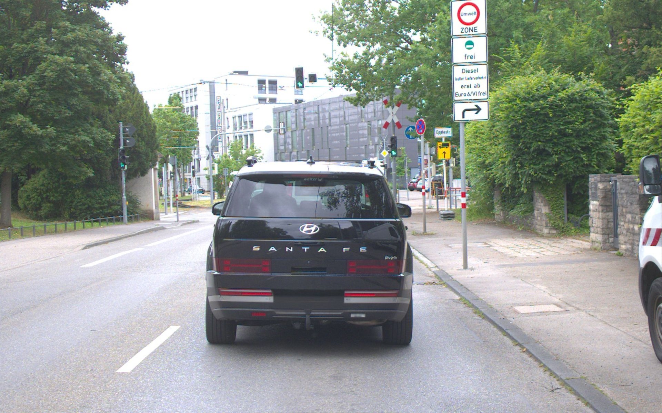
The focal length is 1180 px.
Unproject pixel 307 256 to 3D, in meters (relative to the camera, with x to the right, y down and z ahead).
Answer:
(-0.18, 0.44, 9.81)

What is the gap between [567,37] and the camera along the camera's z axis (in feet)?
125

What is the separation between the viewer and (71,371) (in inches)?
372

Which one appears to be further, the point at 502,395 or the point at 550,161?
the point at 550,161

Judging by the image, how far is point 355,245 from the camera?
9731 mm

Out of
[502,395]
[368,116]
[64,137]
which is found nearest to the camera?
[502,395]

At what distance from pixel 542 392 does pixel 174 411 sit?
2.75m

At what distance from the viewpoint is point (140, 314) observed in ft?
44.0

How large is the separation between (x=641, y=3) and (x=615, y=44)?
249 inches

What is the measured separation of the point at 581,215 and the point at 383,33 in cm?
1736

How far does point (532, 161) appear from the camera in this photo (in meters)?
27.8

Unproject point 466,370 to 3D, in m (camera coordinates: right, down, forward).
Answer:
(1.13, 1.37, 9.70)

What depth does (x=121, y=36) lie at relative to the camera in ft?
138

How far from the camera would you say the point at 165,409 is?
7.91 meters

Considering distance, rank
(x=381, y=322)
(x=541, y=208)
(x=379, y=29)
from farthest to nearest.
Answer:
(x=379, y=29) > (x=541, y=208) > (x=381, y=322)

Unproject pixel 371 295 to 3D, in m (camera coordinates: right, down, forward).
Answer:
(0.35, 0.76, 9.74)

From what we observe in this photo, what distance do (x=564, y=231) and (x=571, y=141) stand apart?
7.04ft

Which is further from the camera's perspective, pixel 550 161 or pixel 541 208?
pixel 541 208

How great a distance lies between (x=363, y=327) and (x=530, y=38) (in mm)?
27990

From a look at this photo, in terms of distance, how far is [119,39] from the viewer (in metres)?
42.0

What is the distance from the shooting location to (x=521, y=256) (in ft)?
73.3

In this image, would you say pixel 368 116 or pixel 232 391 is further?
pixel 368 116

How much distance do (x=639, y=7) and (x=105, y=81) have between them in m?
18.1
